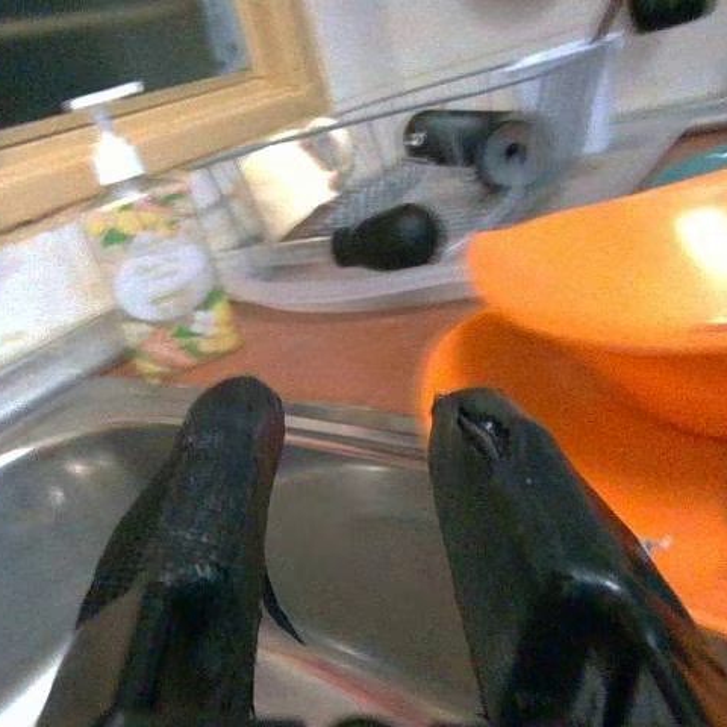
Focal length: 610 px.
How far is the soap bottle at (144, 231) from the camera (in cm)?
38.1
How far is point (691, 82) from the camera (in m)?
0.647
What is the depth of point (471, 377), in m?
0.240
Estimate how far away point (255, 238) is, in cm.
56.1
